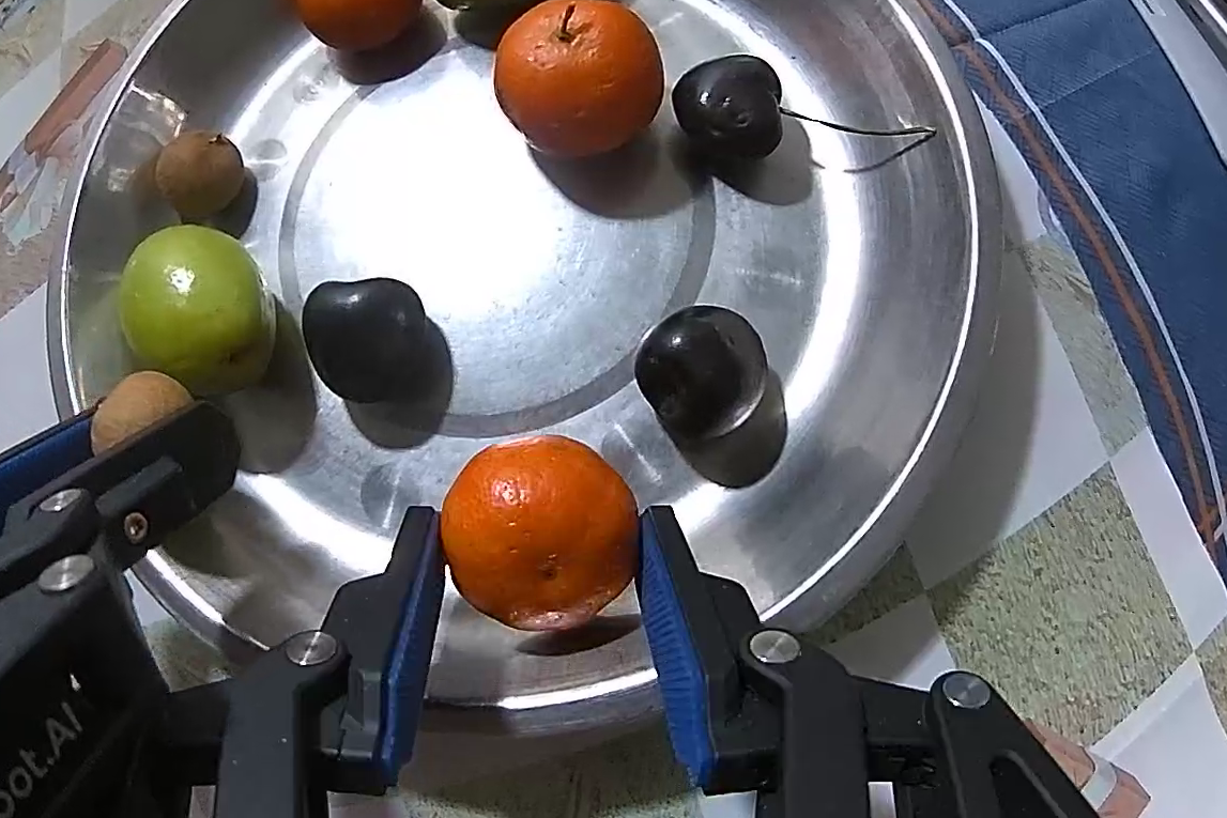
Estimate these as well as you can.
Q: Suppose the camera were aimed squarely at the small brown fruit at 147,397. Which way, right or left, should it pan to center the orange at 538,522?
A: right
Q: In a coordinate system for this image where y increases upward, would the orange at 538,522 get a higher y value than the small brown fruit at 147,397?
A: no
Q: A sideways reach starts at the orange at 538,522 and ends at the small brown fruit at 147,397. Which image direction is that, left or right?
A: left
